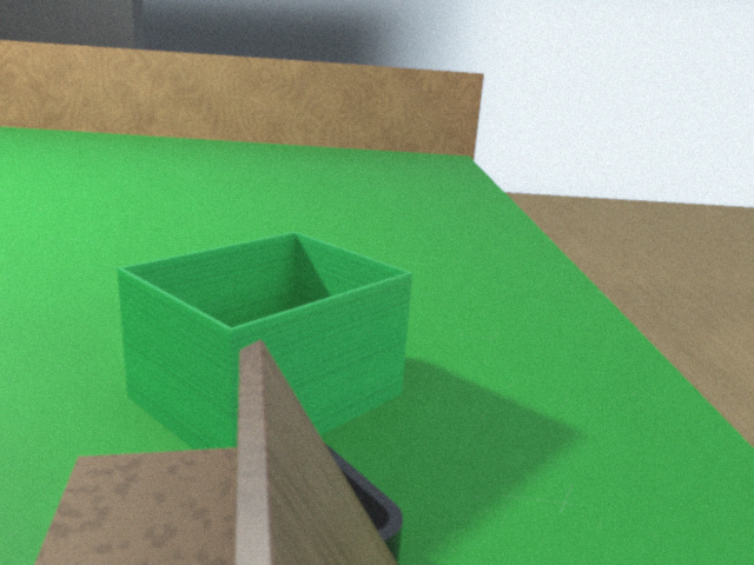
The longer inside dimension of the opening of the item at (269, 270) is 5.0 inches.
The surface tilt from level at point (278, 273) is 90 degrees.
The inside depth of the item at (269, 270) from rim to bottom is 3.2 inches.
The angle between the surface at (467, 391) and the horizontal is 0 degrees.
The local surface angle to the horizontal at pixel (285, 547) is 62 degrees.
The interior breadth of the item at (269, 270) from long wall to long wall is 4.1 inches.
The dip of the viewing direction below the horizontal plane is 20 degrees.
